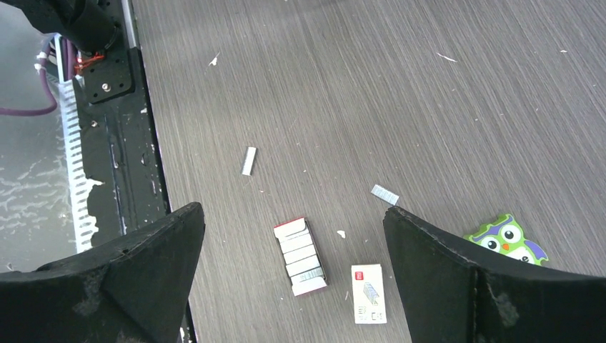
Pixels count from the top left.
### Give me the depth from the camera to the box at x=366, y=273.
313 mm

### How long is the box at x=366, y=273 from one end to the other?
56 mm

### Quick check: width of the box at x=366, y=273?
31 mm

